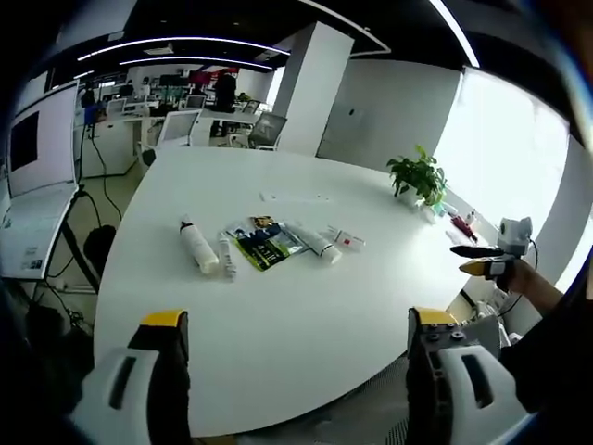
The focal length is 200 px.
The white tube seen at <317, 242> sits 50.0 cm from the camera.
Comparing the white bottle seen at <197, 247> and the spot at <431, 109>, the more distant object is the spot at <431, 109>.
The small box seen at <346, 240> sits 54.7 cm from the camera.
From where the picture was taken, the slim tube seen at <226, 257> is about 36.6 cm away.
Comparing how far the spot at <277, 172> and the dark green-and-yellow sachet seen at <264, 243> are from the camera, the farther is the spot at <277, 172>.
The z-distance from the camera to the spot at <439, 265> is 61.3 cm.
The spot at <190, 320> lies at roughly 26.0 cm from the camera.
